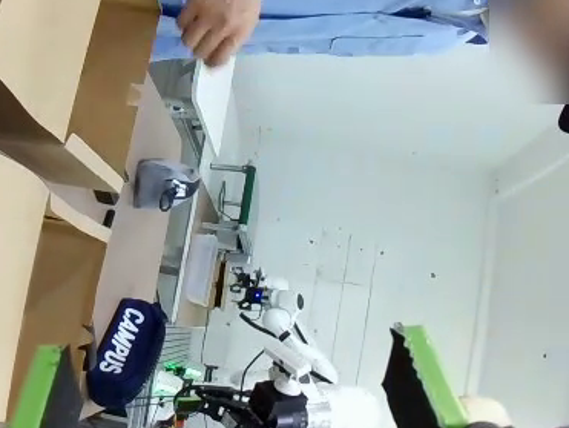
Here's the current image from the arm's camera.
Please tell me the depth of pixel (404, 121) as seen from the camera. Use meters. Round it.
~3.5 m.
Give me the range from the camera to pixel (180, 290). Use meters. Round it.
~2.1 m.
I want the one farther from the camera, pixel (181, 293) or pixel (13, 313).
Pixel (181, 293).
